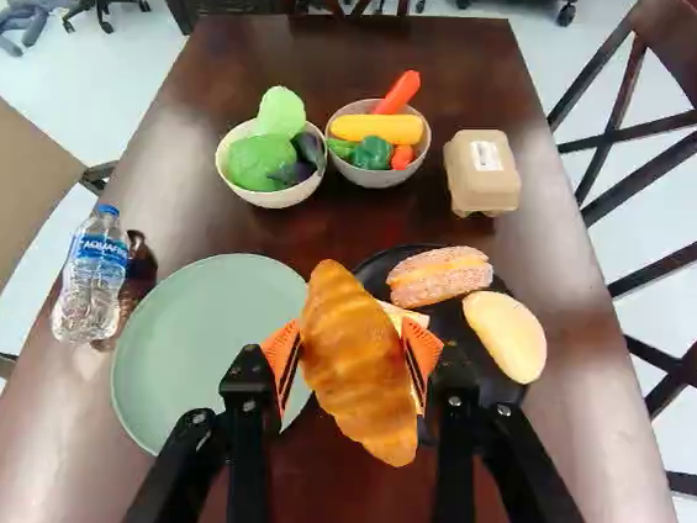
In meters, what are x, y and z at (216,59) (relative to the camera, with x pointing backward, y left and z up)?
(-0.702, 0.300, 0.456)

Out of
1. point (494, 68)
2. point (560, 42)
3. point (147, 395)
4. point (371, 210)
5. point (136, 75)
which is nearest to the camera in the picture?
point (147, 395)

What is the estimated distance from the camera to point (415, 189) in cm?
50.0

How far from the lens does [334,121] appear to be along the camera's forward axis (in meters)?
0.48

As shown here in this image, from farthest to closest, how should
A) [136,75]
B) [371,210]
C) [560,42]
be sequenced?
[560,42] → [136,75] → [371,210]

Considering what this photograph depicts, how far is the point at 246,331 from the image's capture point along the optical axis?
0.38 metres

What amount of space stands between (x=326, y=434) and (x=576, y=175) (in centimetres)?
174.8

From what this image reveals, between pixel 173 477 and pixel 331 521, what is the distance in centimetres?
27.3

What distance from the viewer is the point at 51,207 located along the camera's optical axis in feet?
2.25

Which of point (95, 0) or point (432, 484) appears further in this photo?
point (95, 0)

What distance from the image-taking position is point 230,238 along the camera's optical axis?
1.511ft

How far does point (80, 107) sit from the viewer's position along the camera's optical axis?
1.76 m

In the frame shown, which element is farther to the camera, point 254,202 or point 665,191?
point 665,191

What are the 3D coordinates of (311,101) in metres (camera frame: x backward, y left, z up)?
(-0.622, 0.075, 0.323)

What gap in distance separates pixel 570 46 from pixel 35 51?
3849 millimetres

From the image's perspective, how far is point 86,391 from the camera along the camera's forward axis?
352 millimetres

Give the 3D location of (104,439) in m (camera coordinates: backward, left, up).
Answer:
(-0.324, 0.281, -0.205)

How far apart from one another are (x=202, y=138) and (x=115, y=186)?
171mm

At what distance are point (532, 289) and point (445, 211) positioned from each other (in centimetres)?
17.2

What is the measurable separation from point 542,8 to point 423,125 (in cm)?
299.1

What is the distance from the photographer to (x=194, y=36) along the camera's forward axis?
0.75m

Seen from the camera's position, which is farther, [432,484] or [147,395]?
[147,395]

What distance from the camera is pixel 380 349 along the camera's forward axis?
171 mm
